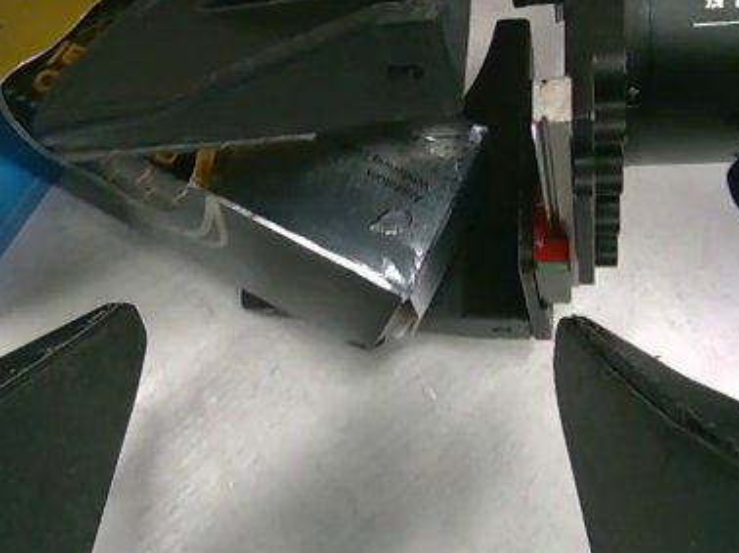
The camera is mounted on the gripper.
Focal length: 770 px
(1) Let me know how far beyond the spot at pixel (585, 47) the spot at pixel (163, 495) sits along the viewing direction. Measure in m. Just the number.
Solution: 0.08
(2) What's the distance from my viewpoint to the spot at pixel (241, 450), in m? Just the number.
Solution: 0.22
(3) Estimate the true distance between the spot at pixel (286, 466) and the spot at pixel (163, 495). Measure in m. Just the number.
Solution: 0.03
